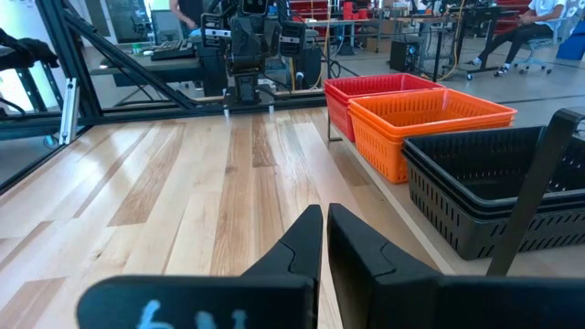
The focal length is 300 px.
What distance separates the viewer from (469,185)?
1.063ft

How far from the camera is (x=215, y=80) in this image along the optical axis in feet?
3.84

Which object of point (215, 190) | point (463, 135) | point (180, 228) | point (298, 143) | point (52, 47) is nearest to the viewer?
point (463, 135)

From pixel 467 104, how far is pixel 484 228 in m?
0.23

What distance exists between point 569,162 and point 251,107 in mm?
633

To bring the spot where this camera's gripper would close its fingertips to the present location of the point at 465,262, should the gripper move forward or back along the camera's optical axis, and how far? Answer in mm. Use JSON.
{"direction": "forward", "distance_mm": 141}

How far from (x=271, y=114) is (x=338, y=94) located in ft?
1.13

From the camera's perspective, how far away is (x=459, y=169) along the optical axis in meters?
0.32

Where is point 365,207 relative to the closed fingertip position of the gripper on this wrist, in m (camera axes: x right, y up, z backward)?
(0.081, -0.037, -0.278)

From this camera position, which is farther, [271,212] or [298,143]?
[298,143]

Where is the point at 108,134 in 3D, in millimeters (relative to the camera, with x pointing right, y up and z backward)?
(-428, 71, -668)

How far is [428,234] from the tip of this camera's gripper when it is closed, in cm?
21.3

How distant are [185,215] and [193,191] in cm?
6.0

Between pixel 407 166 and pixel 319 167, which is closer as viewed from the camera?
pixel 407 166

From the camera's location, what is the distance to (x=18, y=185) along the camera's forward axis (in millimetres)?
468

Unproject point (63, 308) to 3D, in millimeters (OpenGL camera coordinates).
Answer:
(-209, -128, -263)

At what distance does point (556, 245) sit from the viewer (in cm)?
26.0

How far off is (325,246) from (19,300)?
29.3 centimetres

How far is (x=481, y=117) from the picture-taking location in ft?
1.06

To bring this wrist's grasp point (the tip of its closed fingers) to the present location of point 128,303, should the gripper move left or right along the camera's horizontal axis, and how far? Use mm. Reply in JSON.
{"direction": "left", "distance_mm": 30}

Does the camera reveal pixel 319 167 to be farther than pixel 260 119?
No

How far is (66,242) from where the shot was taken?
1.131 ft

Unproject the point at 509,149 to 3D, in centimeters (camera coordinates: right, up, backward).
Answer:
(23.0, 1.8, -31.4)

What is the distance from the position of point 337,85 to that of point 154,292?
491 mm

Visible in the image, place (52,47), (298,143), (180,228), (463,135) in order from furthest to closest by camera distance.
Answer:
(52,47), (298,143), (180,228), (463,135)

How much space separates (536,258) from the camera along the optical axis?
0.836 feet

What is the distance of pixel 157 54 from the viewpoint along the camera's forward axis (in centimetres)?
126.7
